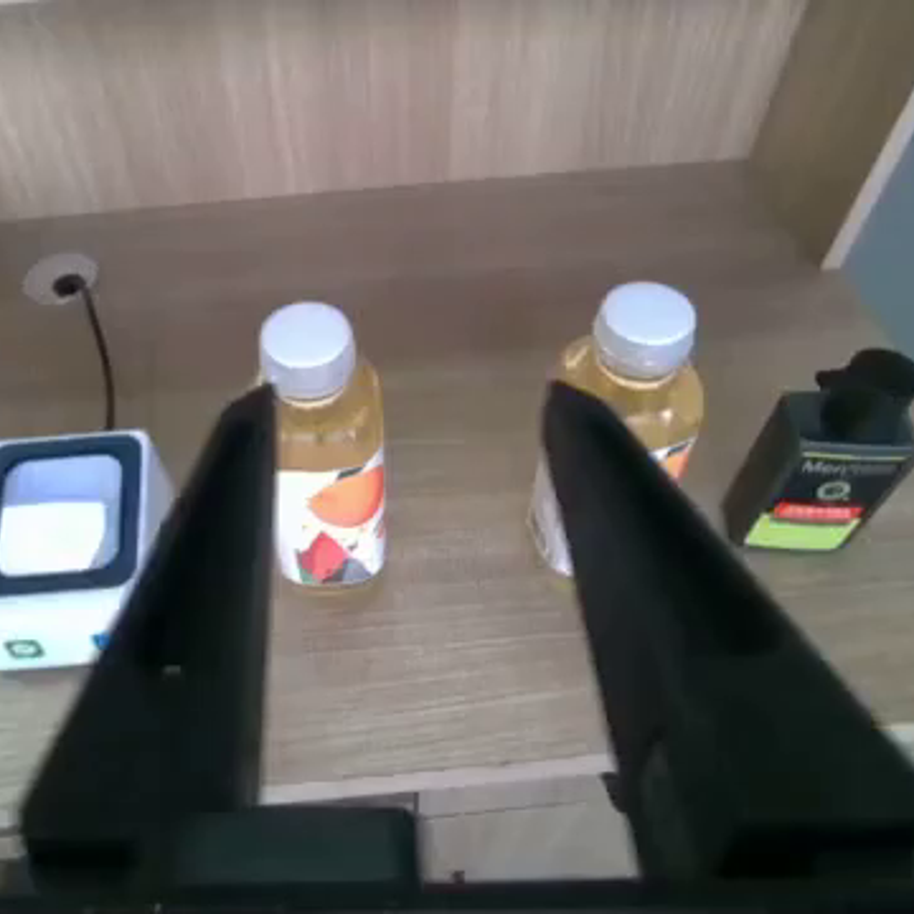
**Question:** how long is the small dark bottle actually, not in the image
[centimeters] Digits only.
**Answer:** 13.4

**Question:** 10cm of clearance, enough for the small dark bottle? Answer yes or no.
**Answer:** Yes

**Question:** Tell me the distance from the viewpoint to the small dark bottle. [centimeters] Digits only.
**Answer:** 40.5

